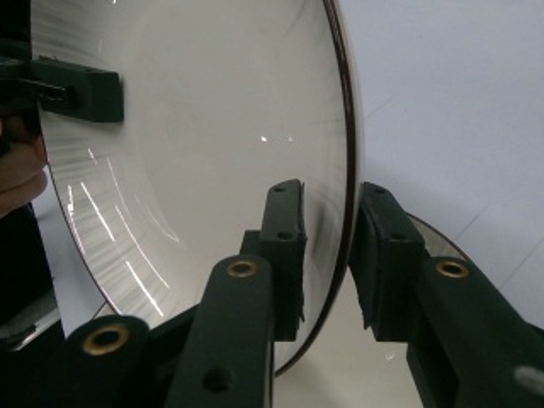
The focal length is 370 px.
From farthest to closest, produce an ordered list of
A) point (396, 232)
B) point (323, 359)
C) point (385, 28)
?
point (385, 28), point (323, 359), point (396, 232)

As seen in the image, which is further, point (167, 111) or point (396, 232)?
point (167, 111)

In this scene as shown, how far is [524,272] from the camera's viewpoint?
0.526 feet

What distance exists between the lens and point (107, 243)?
19.9 centimetres

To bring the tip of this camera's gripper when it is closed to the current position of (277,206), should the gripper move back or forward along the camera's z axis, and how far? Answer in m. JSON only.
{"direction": "back", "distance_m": 0.021}

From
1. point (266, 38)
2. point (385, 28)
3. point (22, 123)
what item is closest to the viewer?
point (266, 38)

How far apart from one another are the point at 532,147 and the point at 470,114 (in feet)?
0.167

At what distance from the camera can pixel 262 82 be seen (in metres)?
0.136

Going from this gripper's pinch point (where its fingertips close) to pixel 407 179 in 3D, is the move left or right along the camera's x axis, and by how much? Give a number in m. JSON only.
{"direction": "right", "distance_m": 0.068}

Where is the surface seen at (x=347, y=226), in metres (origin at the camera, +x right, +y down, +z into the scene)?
(0.017, 0.005, 0.082)

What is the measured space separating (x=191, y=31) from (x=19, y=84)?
0.282 feet

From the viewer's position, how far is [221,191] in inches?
6.30

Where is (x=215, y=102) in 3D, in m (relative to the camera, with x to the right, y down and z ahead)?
(-0.023, -0.041, 0.153)

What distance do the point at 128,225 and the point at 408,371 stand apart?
0.496 feet

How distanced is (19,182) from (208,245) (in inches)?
5.60

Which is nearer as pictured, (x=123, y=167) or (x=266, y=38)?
(x=266, y=38)

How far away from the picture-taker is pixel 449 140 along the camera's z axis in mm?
237

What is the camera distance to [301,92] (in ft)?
0.403

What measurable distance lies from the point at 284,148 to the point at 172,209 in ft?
0.248

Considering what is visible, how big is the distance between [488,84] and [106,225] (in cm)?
27.3

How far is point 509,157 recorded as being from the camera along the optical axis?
0.686 feet

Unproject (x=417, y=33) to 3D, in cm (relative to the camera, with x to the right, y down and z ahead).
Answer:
(14.4, -16.9, 35.5)

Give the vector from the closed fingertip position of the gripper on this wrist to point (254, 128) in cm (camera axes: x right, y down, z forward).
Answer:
(-2.3, -3.5, 3.1)

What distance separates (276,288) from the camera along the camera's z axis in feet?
0.255

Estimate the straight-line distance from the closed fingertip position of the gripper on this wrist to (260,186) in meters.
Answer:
0.042

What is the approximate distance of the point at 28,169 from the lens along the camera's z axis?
0.766 ft

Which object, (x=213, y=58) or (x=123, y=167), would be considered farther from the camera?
(x=123, y=167)
